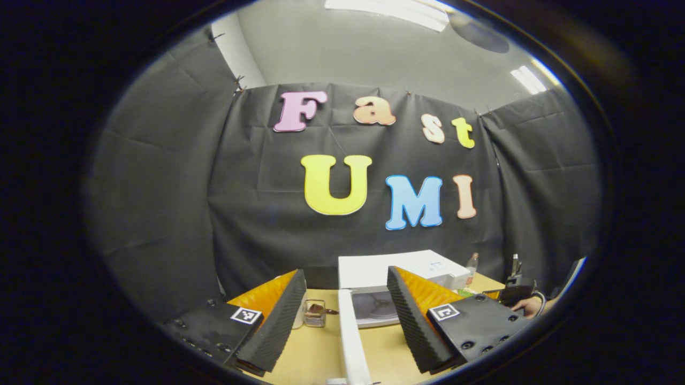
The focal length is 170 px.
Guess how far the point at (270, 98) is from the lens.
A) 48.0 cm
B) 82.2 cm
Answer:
B)
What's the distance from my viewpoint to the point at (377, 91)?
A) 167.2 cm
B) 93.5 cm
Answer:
B)
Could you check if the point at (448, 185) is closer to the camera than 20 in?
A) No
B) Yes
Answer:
A)
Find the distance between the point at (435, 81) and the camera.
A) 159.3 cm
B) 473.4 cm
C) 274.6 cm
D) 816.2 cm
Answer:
A)
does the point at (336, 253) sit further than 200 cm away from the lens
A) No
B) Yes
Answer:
A)
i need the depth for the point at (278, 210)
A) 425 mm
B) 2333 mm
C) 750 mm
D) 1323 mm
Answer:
C)
